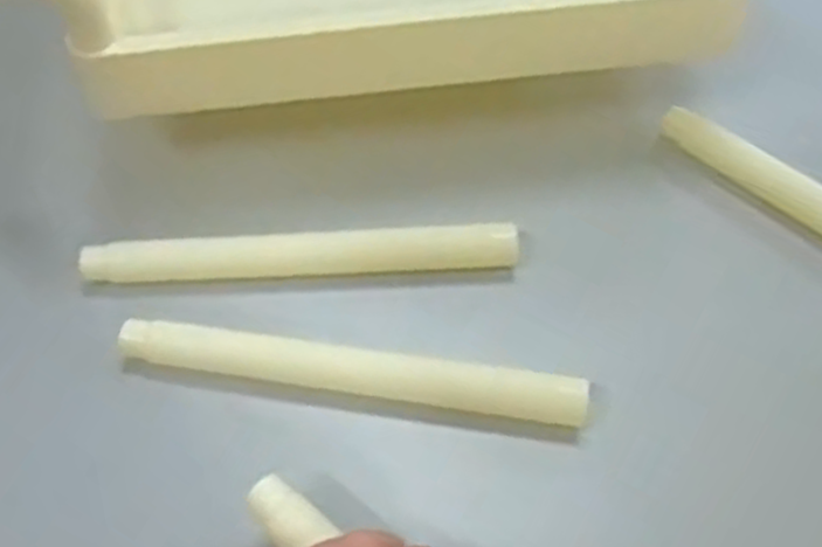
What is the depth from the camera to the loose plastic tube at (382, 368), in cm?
62.4
